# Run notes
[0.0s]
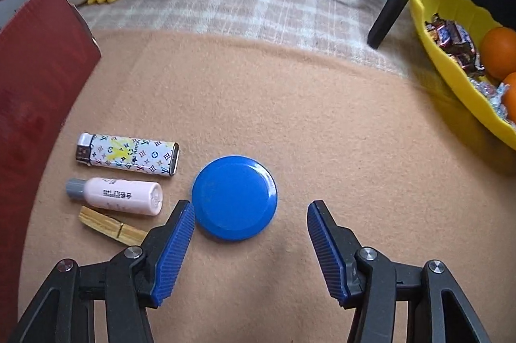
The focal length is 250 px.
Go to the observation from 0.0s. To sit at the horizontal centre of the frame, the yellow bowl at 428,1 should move left.
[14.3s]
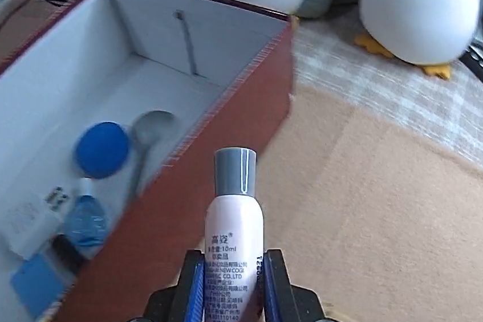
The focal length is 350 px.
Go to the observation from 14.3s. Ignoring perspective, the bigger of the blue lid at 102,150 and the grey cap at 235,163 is the blue lid.
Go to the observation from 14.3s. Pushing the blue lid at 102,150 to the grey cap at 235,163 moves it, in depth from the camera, closer
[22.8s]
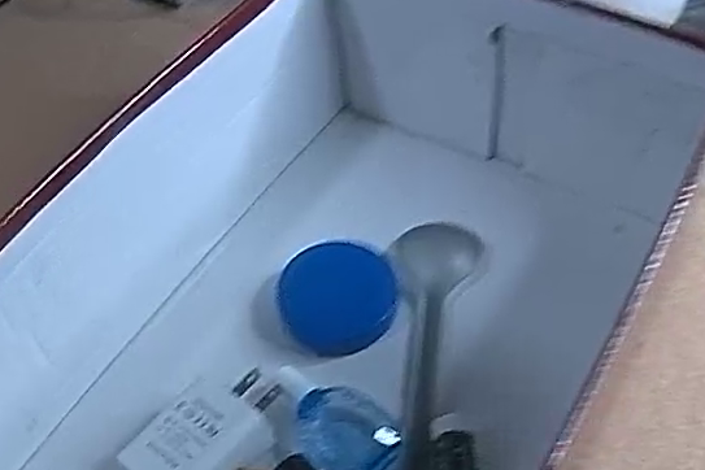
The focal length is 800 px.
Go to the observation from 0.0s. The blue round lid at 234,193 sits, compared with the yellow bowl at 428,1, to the left in the photo.
